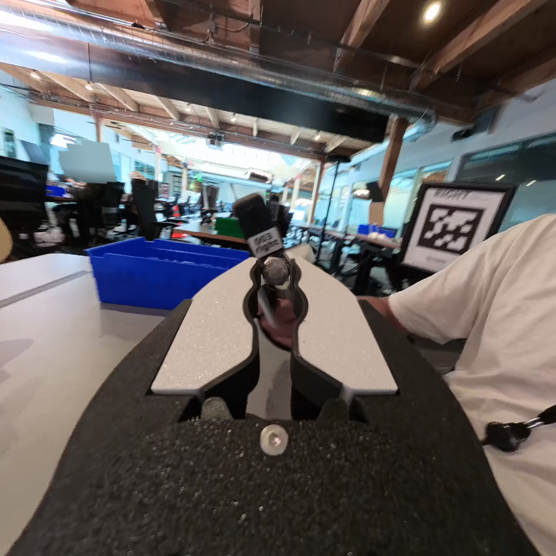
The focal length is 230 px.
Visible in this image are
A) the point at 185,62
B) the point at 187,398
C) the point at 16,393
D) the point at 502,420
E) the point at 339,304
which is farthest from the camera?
the point at 185,62

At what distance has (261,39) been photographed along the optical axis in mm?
3067

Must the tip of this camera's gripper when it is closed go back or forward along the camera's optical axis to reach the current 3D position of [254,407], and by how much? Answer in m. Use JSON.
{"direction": "forward", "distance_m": 0.127}

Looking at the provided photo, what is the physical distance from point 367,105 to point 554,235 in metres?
3.99

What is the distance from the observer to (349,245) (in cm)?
327.1

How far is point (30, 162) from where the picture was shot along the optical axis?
7.035 feet

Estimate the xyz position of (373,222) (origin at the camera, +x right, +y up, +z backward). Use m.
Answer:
(1.077, 0.624, -2.625)

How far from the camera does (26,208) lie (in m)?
2.27

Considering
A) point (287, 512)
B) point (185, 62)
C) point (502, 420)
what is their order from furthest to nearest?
1. point (185, 62)
2. point (502, 420)
3. point (287, 512)

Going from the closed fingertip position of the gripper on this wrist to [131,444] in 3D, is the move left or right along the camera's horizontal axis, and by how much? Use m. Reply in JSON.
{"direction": "left", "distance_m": 0.031}

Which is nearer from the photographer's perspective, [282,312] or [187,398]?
[187,398]

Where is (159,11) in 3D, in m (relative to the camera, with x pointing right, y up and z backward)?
(-1.422, 3.209, -2.811)

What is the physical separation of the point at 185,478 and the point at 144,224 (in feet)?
7.86

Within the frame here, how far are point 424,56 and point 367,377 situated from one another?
470.3cm

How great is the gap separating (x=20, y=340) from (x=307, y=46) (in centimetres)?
429.5

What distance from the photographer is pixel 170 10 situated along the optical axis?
2.96 metres

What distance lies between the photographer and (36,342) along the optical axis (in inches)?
12.53

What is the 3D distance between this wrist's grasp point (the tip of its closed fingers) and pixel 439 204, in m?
0.86

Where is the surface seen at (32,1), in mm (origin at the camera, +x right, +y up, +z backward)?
(-2865, 3234, -2723)

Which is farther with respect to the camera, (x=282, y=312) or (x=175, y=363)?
(x=282, y=312)

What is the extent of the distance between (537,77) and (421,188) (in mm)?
3962

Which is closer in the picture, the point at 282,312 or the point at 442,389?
the point at 442,389

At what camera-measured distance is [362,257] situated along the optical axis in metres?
3.11

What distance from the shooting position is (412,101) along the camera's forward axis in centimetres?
331.0

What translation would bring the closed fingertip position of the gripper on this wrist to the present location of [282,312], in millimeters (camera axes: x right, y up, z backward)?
(6, -49, -129)

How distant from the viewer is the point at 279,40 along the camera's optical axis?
3.06 m

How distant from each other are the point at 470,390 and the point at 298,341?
44.7 centimetres
